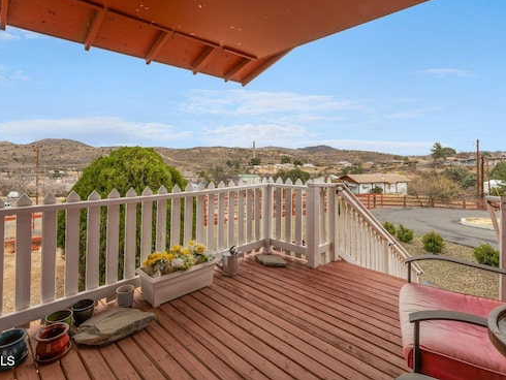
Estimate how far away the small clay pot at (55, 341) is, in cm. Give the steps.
Edge pixels: (52, 323), (52, 362)
Actual size ≈ 25.1 cm
Size in pixels = 362 - 323 = 39 px
Focal length ≈ 260 px
Depth = focal length · actual size / size in pixels = 260 · 25.1 / 39 = 167.3 cm
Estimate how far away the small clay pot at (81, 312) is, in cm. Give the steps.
Edge pixels: (78, 300), (78, 326)
Actual size ≈ 20.7 cm
Size in pixels = 326 - 300 = 26 px
Depth = focal length · actual size / size in pixels = 260 · 20.7 / 26 = 207.0 cm
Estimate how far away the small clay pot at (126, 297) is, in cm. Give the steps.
Edge pixels: (125, 284), (125, 307)
Actual size ≈ 20.7 cm
Size in pixels = 307 - 284 = 23 px
Depth = focal length · actual size / size in pixels = 260 · 20.7 / 23 = 234.0 cm
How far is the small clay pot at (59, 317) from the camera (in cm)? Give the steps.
Edge pixels: (45, 318), (73, 320)
Actual size ≈ 21.6 cm
Size in pixels = √((73 - 45)² + (320 - 318)²) = 28 px
Depth = focal length · actual size / size in pixels = 260 · 21.6 / 28 = 200.6 cm
